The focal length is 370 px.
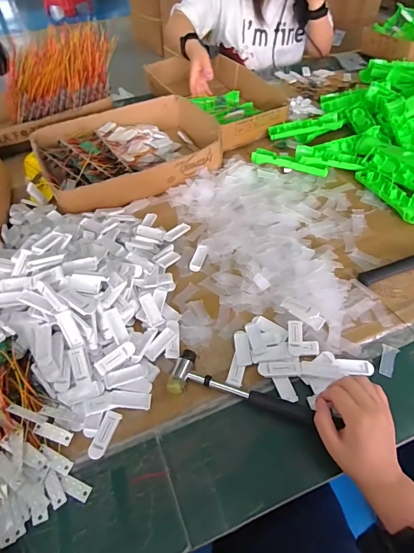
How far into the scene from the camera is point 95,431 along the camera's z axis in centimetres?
47.0

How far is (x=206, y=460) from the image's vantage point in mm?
447

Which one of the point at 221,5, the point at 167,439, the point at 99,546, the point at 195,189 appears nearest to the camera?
the point at 99,546

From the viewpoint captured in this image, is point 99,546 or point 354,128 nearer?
point 99,546

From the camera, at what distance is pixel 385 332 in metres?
0.552

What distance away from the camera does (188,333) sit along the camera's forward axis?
21.74 inches

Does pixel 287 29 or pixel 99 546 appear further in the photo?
pixel 287 29

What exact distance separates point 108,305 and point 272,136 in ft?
1.937

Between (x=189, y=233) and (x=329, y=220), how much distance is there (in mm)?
272

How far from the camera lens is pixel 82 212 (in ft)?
2.370

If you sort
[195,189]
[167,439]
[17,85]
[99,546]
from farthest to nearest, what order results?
[17,85], [195,189], [167,439], [99,546]

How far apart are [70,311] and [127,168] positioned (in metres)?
0.361

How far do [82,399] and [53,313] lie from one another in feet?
0.403

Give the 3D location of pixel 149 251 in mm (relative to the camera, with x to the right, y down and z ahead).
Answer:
(-101, -44, 652)

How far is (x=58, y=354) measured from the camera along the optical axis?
49.8 cm

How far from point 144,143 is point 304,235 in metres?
0.422

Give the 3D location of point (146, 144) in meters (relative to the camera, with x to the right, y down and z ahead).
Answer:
(-0.137, -0.299, 0.831)

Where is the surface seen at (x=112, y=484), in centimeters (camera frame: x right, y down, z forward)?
(-11.2, 24.7, 43.5)

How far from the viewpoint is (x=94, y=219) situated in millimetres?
688

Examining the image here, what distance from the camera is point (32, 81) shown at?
86.6 cm

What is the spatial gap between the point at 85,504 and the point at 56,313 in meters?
0.236

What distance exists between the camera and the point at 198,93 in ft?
3.244

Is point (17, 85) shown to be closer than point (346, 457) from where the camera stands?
No
